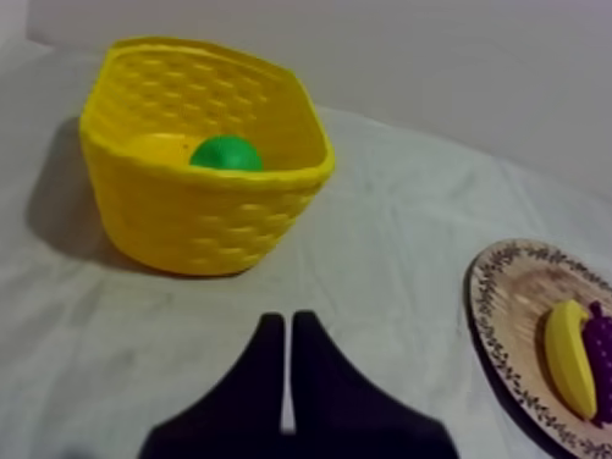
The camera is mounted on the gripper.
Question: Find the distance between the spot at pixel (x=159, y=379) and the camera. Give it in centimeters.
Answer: 29.0 centimeters

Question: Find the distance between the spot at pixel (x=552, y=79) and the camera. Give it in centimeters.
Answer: 66.1 centimeters

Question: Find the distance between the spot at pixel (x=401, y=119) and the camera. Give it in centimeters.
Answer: 70.6 centimeters

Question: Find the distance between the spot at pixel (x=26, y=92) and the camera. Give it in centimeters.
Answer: 49.4 centimeters

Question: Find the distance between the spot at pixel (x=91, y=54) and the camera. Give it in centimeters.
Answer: 60.4 centimeters

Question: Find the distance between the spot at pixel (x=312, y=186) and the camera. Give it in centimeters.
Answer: 32.9 centimeters

